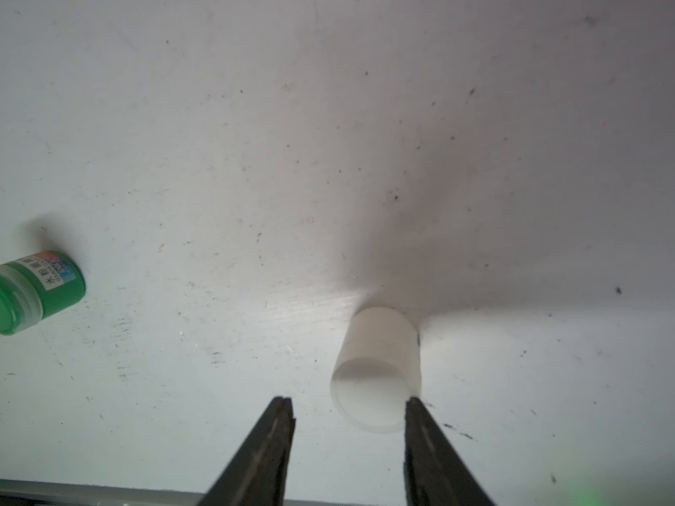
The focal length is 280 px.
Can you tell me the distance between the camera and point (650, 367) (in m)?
0.106

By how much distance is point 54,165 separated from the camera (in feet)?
0.474

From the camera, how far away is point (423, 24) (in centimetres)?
8.9

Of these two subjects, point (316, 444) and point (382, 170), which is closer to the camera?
point (382, 170)

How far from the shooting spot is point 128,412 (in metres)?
0.203

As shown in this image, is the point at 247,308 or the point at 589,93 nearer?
the point at 589,93

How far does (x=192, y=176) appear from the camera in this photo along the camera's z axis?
0.127 meters

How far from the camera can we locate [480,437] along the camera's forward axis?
137 mm

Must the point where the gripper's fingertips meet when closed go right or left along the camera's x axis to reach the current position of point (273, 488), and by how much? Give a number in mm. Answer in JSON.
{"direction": "left", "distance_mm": 20}

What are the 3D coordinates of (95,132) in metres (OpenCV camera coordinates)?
(-0.112, -0.052, 0.132)

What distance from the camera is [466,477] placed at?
6.3cm

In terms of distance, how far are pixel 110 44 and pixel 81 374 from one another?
0.659ft

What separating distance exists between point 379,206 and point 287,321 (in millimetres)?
70

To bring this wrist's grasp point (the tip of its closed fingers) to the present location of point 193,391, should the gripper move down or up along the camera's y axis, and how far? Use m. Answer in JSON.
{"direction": "down", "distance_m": 0.030}

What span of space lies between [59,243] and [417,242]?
19.6cm

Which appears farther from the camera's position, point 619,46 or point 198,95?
point 198,95

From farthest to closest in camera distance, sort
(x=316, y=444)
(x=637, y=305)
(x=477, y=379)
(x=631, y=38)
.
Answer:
(x=316, y=444) > (x=477, y=379) > (x=637, y=305) > (x=631, y=38)

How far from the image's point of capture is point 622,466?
123 mm

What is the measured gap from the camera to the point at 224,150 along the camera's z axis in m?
0.119

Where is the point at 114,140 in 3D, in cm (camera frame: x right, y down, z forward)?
(-10.2, -4.8, 13.1)

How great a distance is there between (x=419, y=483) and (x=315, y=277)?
0.078m

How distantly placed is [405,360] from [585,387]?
0.080 m

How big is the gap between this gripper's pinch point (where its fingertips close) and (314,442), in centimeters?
9.0

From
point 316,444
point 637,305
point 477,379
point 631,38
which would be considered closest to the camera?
point 631,38

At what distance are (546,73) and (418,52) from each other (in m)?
0.039

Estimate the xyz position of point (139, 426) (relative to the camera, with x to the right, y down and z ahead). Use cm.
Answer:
(-14.2, 11.6, 20.6)

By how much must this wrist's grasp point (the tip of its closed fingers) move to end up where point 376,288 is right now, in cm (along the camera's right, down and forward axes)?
(1.5, -3.6, 2.8)
